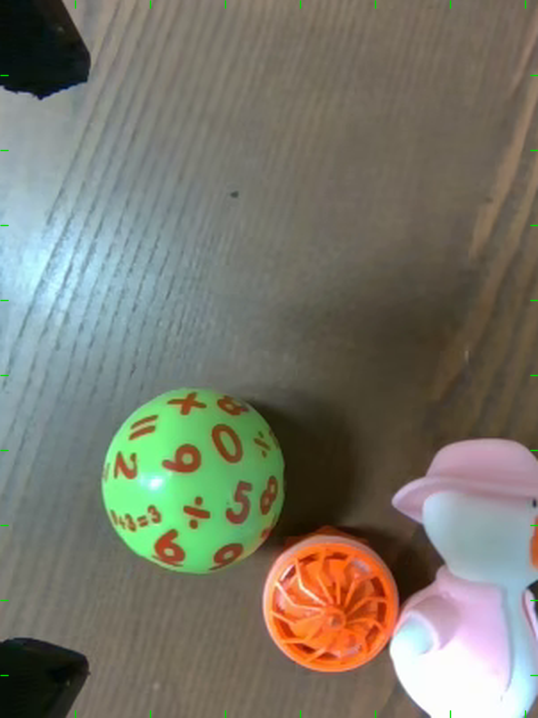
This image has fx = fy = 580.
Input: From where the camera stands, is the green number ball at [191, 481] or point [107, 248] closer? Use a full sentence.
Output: Of the green number ball at [191, 481] and point [107, 248], the one in front from the camera's view is the green number ball at [191, 481].
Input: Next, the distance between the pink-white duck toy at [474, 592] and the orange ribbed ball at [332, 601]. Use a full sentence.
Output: A straight line from the pink-white duck toy at [474, 592] to the orange ribbed ball at [332, 601] would be 5.2 cm long.
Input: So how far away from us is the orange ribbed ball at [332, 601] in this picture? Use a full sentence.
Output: The orange ribbed ball at [332, 601] lies at roughly 21.9 cm from the camera.
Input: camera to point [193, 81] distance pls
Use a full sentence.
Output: Seen from the camera, point [193, 81] lies at a depth of 24.9 cm.
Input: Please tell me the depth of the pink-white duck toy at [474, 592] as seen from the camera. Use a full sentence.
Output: The pink-white duck toy at [474, 592] appears at a camera distance of 20.3 cm.
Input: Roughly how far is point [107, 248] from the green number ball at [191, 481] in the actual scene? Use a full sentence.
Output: The vector from point [107, 248] to the green number ball at [191, 481] has a length of 11.9 cm.
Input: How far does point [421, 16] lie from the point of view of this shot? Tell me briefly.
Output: The range from the camera to point [421, 16] is 24.8 cm.
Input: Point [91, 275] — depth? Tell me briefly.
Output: The distance from the camera to point [91, 275] is 24.9 cm.
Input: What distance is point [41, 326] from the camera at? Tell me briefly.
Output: The depth of point [41, 326] is 24.9 cm.
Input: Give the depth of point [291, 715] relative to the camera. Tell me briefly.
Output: The distance from the camera to point [291, 715] is 24.4 cm.
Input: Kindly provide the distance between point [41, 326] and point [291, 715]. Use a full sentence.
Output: Point [291, 715] lies at a distance from point [41, 326] of about 19.7 cm.
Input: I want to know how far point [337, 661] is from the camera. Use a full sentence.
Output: From the viewpoint of this photo, point [337, 661] is 22.1 cm away.
